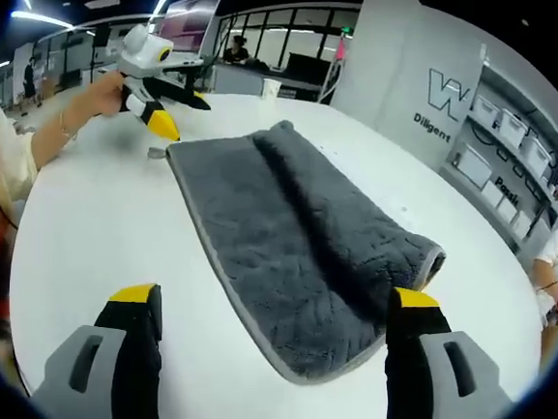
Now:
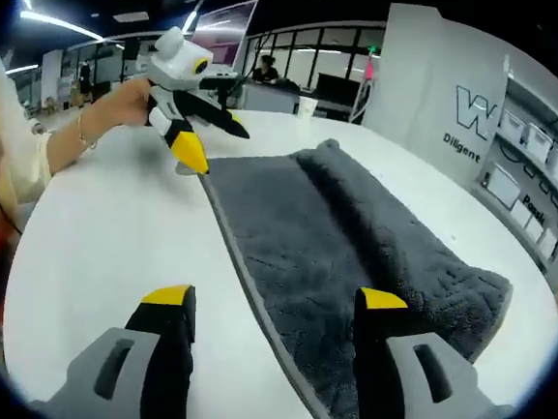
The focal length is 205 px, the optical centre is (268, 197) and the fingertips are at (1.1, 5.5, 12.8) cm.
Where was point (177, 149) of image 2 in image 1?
[153, 125]
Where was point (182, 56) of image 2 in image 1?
[148, 49]
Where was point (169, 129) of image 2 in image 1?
[144, 110]
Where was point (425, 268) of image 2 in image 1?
[359, 231]
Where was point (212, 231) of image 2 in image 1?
[180, 211]
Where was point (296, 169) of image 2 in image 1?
[252, 149]
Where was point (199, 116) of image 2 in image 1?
[169, 97]
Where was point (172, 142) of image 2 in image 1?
[148, 120]
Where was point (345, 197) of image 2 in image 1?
[289, 172]
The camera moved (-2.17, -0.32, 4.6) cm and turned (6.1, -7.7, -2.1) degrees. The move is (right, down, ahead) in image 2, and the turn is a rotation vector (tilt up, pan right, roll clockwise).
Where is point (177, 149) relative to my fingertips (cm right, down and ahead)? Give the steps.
Same point in image 1: (153, 125)
Lens distortion: too large to triangulate
Estimated depth ≈ 19.3 cm
Right of the camera ≈ -9.4 cm
Down from the camera ≈ -4.9 cm
Offset = (right, down, depth) − fingertips = (-9.4, -4.9, 19.3) − (1.1, 5.5, 12.8) = (-10.5, -10.4, 6.5) cm
Between the fingers? no
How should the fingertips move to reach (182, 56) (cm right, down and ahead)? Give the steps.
Same point in image 1: (148, 49)
Lens distortion: too large to triangulate
Estimated depth ≈ 19.0 cm
Right of the camera ≈ -10.5 cm
Down from the camera ≈ -17.1 cm
Offset = (right, down, depth) − fingertips = (-10.5, -17.1, 19.0) − (1.1, 5.5, 12.8) = (-11.6, -22.6, 6.2) cm
Between the fingers? no
